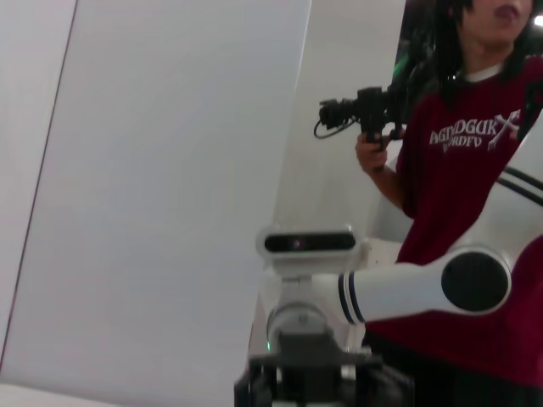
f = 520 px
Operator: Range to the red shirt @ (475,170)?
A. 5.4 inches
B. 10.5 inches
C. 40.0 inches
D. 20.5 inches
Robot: C
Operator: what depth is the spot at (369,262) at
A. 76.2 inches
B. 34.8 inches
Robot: A
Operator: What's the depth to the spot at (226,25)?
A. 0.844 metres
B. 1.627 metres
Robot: A
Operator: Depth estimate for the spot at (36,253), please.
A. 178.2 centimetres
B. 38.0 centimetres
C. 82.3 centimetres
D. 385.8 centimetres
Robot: C
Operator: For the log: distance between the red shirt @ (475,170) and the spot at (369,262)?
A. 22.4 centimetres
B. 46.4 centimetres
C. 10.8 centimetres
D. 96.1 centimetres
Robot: D
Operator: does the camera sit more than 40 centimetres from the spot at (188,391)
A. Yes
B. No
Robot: A
